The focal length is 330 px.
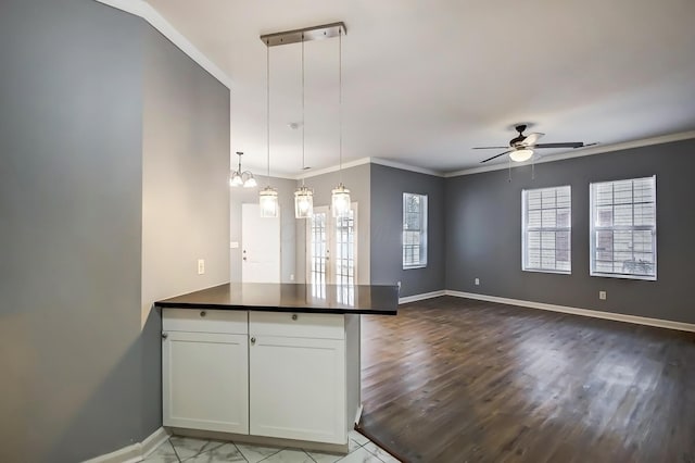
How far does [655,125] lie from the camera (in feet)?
13.8

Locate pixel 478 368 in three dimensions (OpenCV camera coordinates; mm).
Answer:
(1306, 1371, 3266)

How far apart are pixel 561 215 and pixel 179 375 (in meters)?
6.13

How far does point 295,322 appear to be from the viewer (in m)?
1.95

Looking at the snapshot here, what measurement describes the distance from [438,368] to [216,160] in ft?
9.38

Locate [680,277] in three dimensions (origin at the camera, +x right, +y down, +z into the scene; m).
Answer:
(4.63, 0.64, 4.55)

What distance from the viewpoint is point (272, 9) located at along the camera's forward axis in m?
2.02

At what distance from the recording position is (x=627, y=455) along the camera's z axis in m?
1.97

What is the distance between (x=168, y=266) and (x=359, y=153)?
160 inches

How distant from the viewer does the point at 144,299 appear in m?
1.97

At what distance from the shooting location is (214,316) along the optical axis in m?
2.04

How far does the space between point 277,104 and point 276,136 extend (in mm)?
1144

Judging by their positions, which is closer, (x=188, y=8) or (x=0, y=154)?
(x=0, y=154)

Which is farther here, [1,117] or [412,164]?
[412,164]

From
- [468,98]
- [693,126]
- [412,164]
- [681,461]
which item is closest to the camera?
[681,461]

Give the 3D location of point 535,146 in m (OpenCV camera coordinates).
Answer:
(2.35, -1.06, 4.08)

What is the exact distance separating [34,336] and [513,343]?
14.4 ft

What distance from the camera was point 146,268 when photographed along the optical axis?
1.98 m

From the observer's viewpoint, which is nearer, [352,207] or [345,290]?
[345,290]

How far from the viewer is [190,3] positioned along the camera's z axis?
6.46 feet

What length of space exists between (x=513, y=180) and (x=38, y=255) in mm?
6735

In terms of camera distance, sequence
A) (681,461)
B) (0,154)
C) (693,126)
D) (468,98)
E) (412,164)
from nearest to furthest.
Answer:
1. (0,154)
2. (681,461)
3. (468,98)
4. (693,126)
5. (412,164)

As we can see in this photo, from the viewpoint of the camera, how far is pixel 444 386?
2.90 meters
